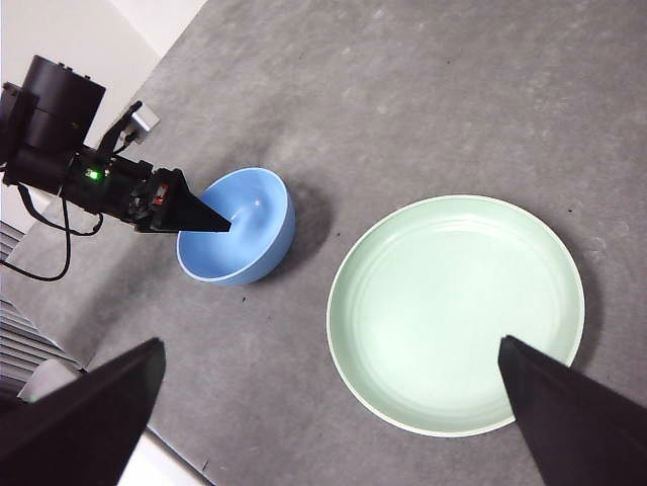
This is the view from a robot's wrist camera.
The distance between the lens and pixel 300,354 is forty-two centimetres.
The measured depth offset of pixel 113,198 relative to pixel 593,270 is six centimetres.
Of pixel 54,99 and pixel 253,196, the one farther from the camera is pixel 253,196.
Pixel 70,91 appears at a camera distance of thirty-eight centimetres.
